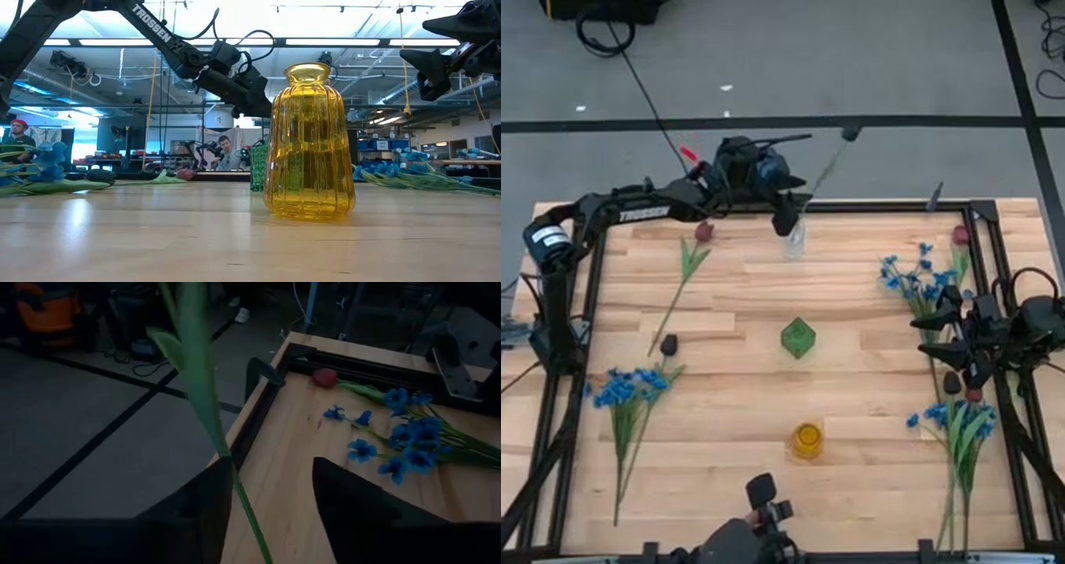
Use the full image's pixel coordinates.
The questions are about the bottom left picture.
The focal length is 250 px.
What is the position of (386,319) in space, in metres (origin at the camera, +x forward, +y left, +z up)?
(2.934, -1.573, 1.240)

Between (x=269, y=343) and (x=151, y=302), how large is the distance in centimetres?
109.9

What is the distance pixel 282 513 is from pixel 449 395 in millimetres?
368

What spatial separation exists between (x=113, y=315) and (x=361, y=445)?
2187mm

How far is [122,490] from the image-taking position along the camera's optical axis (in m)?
1.228

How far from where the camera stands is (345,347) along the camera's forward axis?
0.566 m

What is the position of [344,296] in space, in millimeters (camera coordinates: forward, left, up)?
(3105, -1142, 1591)

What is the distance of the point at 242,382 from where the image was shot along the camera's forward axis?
1950 mm

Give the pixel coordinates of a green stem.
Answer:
(205, 400)

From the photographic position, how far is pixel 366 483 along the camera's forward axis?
7.9 cm

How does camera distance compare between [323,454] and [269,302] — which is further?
[269,302]

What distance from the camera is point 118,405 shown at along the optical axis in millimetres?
1689

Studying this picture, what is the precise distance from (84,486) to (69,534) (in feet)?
4.837

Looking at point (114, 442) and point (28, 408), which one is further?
point (28, 408)

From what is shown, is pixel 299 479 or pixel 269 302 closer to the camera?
pixel 299 479

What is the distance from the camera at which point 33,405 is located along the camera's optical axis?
1.663 metres

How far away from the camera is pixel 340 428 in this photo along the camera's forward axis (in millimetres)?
388

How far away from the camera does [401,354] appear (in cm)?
56.1
